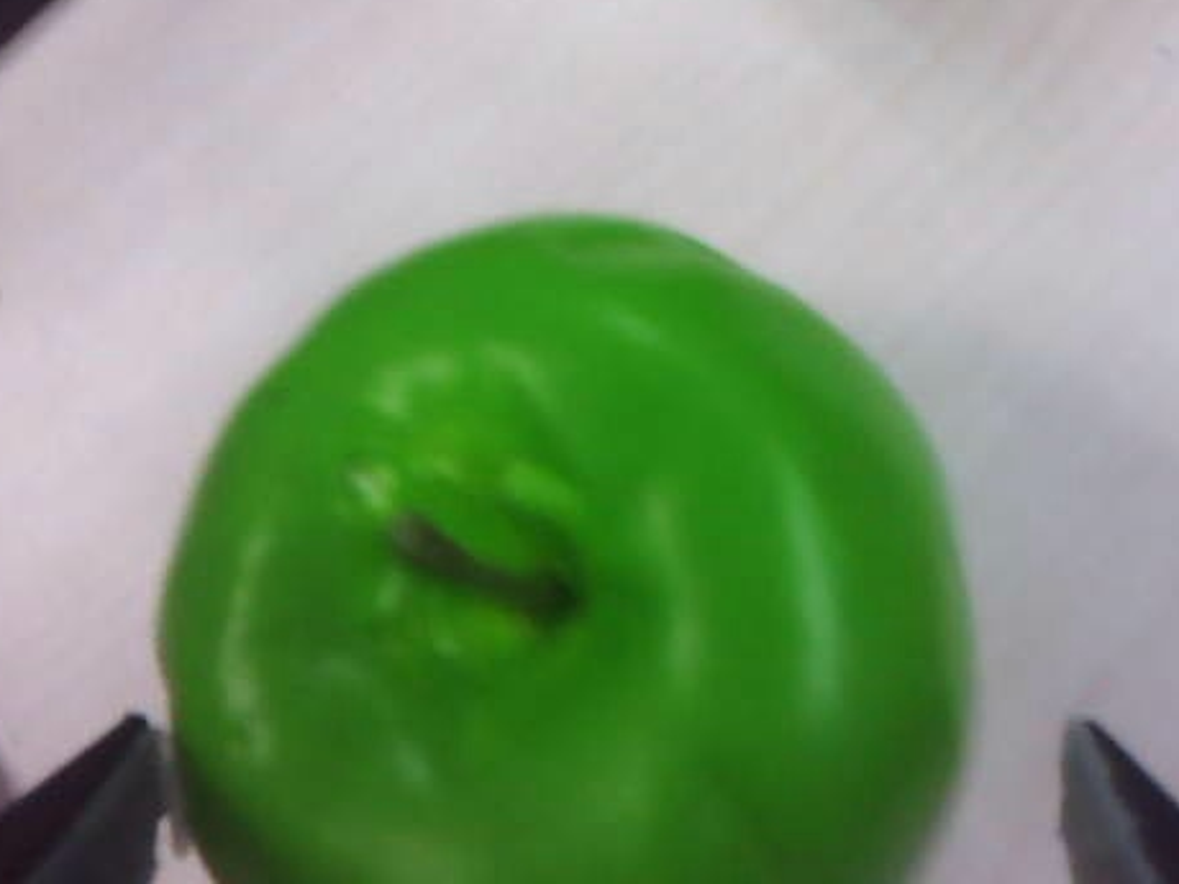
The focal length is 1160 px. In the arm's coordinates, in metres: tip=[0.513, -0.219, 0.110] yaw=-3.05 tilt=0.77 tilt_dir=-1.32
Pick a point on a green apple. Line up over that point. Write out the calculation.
Green apple: pixel (567, 552)
Going straight down, the gripper lands at: (607, 738)
Gap right in the image ≈ -0.004 m
Gap up in the image ≈ 0.014 m
Image right, in the arm's axes = (cos(yaw), sin(yaw)) = (cos(-3.05), sin(-3.05)) = (-0.996, -0.091)
Image up, in the arm's axes = (-sin(yaw), cos(yaw)) = (0.091, -0.996)
Move = gap right × image right + gap up × image up = -0.004 × (-0.996, -0.091) + 0.014 × (0.091, -0.996) = (0.005, -0.014) m
Goal = tip + move = (0.513, -0.219) + (0.005, -0.014) = (0.518, -0.233) m
Length of the move = √(0.005² + (-0.014)²) = 0.015 m
Lined up to begin with (within 0.02 m)? 0.015 < 0.02, so yes
